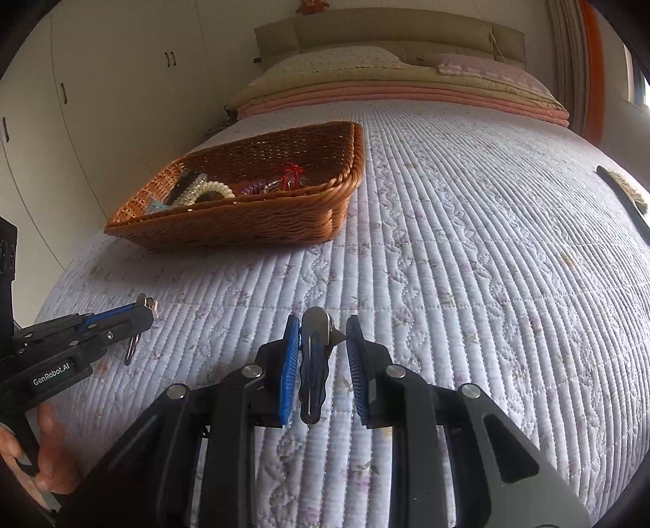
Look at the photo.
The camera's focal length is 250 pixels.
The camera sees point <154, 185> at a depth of 276 mm.
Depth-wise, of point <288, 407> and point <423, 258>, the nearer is point <288, 407>.
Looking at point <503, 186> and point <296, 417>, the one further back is point <503, 186>.
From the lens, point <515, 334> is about 120 mm away.
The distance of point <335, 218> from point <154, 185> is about 268 mm.
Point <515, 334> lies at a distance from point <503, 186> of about 219 mm.
